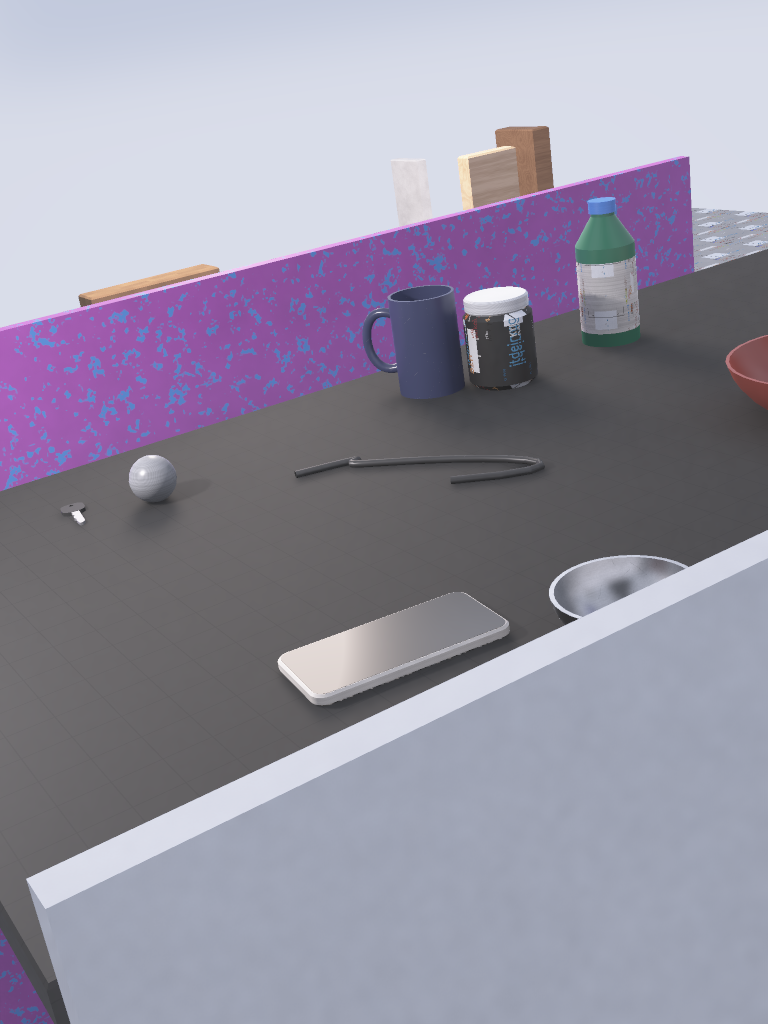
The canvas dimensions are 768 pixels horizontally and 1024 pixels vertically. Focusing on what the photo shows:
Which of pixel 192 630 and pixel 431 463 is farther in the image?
pixel 431 463

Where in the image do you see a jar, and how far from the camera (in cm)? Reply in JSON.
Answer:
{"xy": [499, 338], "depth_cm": 125.6}

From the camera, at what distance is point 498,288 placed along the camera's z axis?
4.257ft

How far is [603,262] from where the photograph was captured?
1.340 m

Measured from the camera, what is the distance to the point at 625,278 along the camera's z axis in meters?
1.350

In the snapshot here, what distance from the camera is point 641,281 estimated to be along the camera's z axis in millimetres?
1886

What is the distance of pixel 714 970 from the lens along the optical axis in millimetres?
613

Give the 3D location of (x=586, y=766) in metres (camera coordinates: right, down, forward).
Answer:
(0.086, 0.108, 0.523)

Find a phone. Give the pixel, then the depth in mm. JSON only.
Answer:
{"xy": [391, 647], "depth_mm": 785}

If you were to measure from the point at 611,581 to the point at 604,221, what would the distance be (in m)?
0.653

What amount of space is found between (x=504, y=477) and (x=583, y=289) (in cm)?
40.5

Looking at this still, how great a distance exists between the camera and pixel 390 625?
2.668 ft

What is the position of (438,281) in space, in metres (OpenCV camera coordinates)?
(0.074, -0.315, 1.681)

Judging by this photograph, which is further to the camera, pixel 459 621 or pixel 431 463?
pixel 431 463

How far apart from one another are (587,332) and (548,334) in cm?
8.3

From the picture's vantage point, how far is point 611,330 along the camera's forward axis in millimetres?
1368

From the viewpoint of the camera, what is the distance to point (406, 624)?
0.811 meters

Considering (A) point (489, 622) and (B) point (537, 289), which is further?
(B) point (537, 289)

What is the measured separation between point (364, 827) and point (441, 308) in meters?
0.865
